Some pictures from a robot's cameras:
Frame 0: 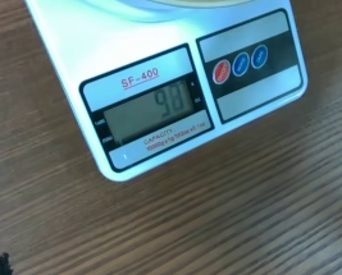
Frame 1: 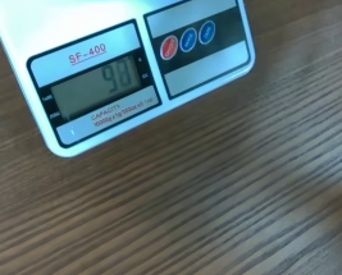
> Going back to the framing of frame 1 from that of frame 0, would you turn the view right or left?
Right
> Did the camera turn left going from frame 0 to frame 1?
No
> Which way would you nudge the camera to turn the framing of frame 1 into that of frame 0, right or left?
Left
